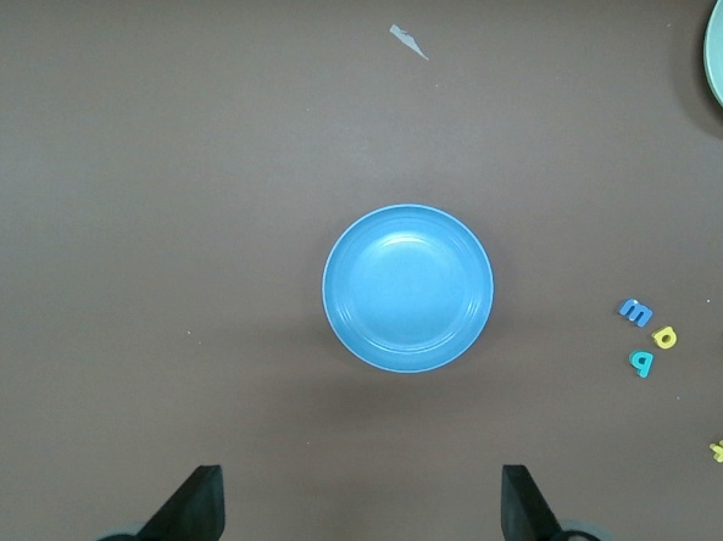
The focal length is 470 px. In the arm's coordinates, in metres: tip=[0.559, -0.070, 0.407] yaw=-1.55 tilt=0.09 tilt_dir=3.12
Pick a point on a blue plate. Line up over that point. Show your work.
Blue plate: at (407, 279)
Going straight down, the gripper lands at: (386, 289)
Offset right in the image ≈ 0.025 m
Offset up in the image ≈ 0.011 m
Image right, in the arm's axes = (cos(yaw), sin(yaw)) = (cos(-1.55), sin(-1.55)) = (0.021, -1.000)
Image up, in the arm's axes = (-sin(yaw), cos(yaw)) = (1.000, 0.021)
Move = offset right · image right + offset up · image up = 0.025 · (0.021, -1.000) + 0.011 · (1.000, 0.021) = (0.012, -0.025) m
Target = tip + move = (0.559, -0.070) + (0.012, -0.025) = (0.571, -0.095) m
Length of the move = √(0.012² + (-0.025)²) = 0.028 m
Lined up before the move (within 0.02 m)? 0.028 ≥ 0.02, so no
